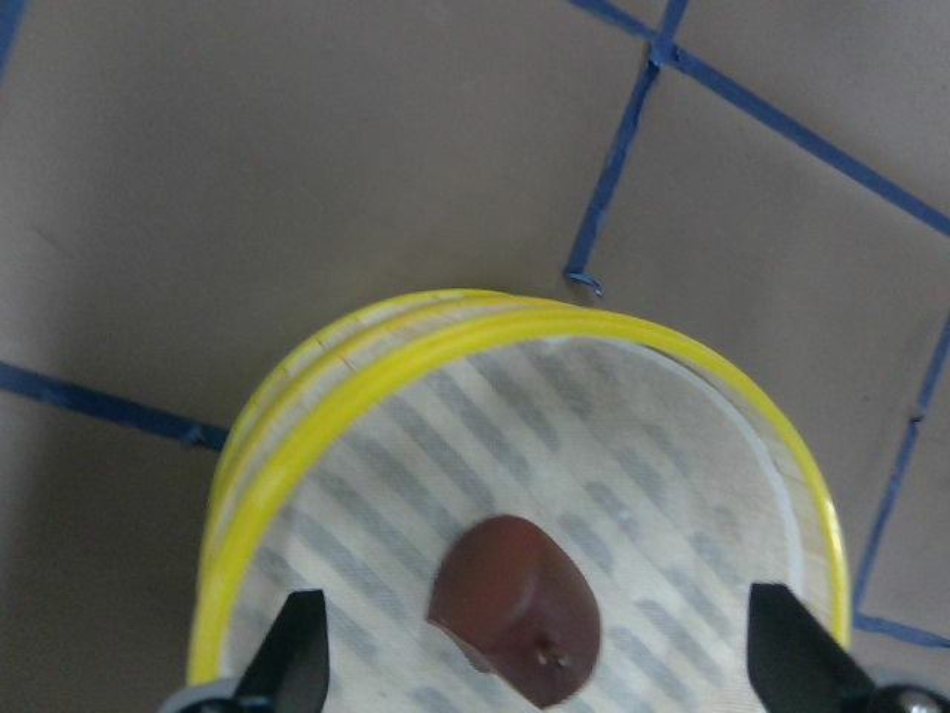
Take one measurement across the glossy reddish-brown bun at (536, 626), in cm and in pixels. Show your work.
Actual size ≈ 6.2 cm
Edge pixels: (454, 543), (587, 677)
Apparent size = sqrt((587 - 454)^2 + (677 - 543)^2) = 189 px
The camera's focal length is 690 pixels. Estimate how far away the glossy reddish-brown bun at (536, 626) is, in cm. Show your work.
Distance from the camera = focal length * actual size / apparent size = 690 * 6.2 / 189 = 22.6 cm
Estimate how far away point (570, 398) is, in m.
0.24
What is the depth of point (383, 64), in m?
0.30
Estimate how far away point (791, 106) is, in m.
0.36
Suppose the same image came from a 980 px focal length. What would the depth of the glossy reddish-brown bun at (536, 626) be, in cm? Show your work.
Distance from the camera = focal length * actual size / apparent size = 980 * 6.2 / 189 = 32.1 cm
